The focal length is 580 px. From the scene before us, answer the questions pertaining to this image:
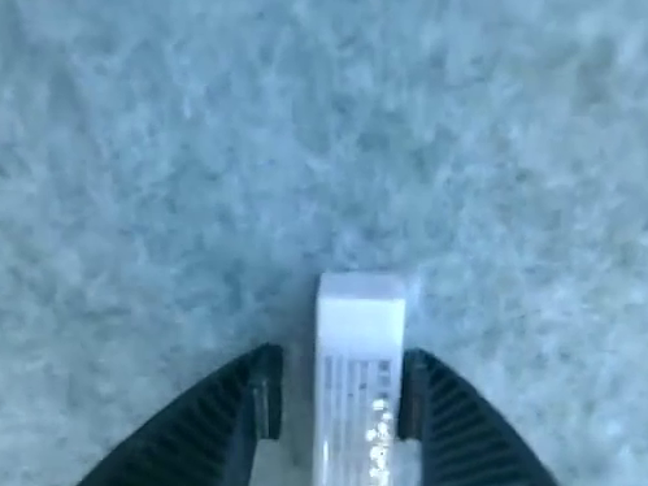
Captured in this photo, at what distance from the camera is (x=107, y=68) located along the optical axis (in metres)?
0.106

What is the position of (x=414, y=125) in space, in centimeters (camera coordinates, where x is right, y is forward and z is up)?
(1.6, 10.6, 2.1)

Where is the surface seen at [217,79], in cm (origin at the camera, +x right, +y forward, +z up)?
(-1.9, 10.6, 2.9)

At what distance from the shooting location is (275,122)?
0.107 metres

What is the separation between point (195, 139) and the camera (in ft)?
0.358

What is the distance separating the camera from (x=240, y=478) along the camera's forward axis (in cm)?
10.1

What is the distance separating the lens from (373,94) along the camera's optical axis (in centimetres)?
10.5

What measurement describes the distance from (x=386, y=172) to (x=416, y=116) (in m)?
0.011

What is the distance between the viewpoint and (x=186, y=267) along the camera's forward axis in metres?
0.116

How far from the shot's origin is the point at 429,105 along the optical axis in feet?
0.345

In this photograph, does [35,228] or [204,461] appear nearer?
[204,461]

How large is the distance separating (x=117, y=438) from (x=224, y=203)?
59 mm

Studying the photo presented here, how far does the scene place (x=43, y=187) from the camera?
0.113 meters

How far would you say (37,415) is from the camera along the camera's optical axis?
0.127 m

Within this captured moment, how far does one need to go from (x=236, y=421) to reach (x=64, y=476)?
0.058 meters

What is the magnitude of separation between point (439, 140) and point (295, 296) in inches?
1.62

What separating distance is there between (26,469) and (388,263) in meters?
0.094

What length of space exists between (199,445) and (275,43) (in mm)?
69

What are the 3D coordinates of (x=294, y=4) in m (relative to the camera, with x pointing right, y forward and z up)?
(-0.005, 0.102, 0.041)

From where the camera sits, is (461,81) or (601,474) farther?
(601,474)

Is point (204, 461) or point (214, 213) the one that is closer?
point (204, 461)
